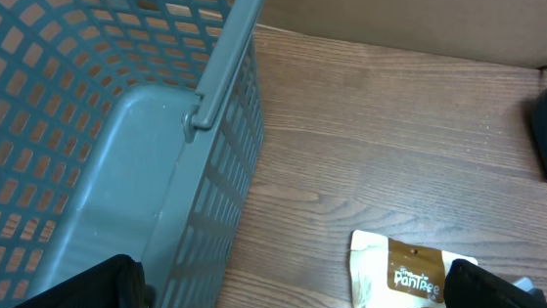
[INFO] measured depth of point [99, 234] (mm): 422
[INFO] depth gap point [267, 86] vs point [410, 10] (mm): 73
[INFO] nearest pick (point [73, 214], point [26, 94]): point [26, 94]
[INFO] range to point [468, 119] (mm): 436
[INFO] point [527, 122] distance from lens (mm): 423
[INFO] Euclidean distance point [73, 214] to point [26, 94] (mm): 169
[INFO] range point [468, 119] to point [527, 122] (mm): 80
